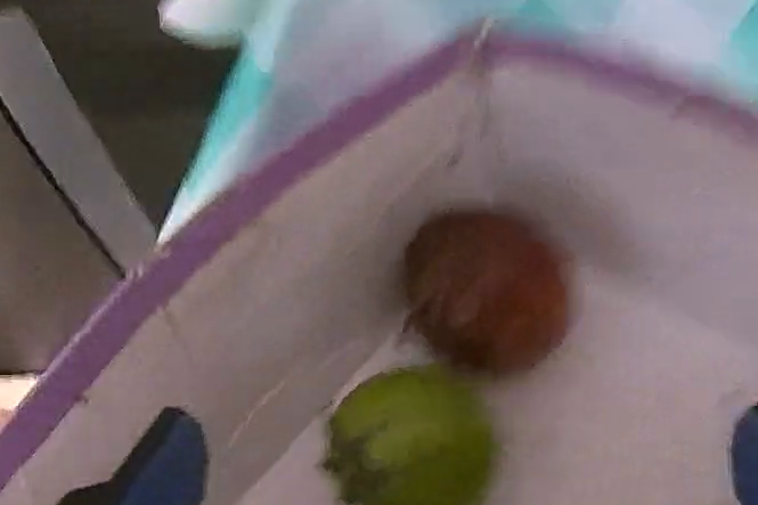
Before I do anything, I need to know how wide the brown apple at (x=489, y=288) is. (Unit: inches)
Something like 2.4 in.
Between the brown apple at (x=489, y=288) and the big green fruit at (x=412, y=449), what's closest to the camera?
The big green fruit sits closer.
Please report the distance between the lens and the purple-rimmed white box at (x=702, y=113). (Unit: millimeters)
Around 219 mm.
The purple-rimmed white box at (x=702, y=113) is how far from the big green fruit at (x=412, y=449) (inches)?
The distance is about 5.6 in.
